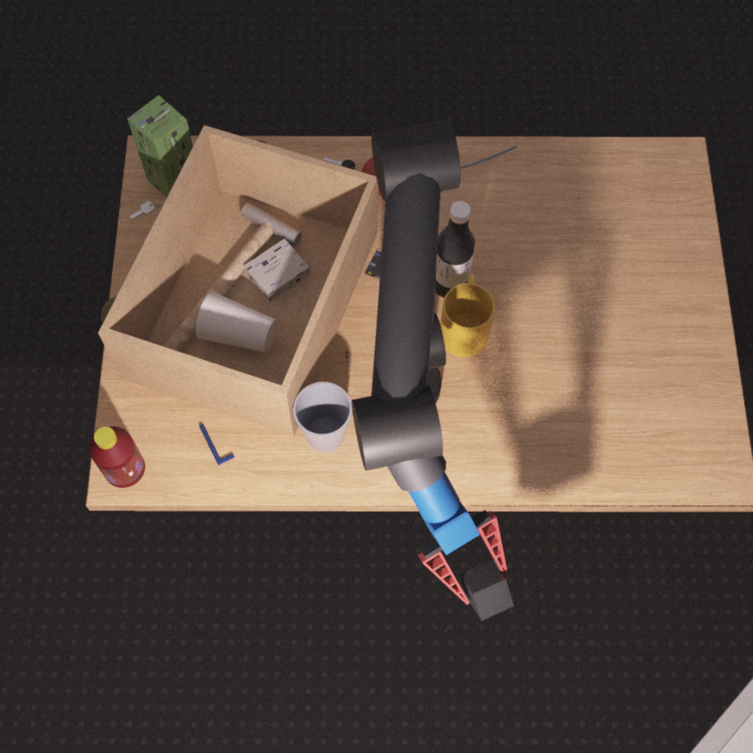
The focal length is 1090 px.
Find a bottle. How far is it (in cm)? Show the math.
Location: (117, 456)
Opposite edges: (98, 467), (135, 445)
Span in the image = √((135 − 98)² + (467 − 445)²) = 43 px
Real span ≈ 6.3 cm
Distance = focal length × real span / span in the image = 1090 × 6.3 / 43 = 159.7 cm
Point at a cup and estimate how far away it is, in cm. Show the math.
Location: (234, 324)
Opposite edges: (198, 312), (273, 337)
Span in the image = √((273 − 198)² + (337 − 312)²) = 79 px
Real span ≈ 12.5 cm
Distance = focal length × real span / span in the image = 1090 × 12.5 / 79 = 172.5 cm
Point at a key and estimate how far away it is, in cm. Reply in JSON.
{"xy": [144, 209], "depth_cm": 190.4}
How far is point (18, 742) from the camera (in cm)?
224.7
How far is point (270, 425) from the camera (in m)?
1.727
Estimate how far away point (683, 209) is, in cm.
191.2
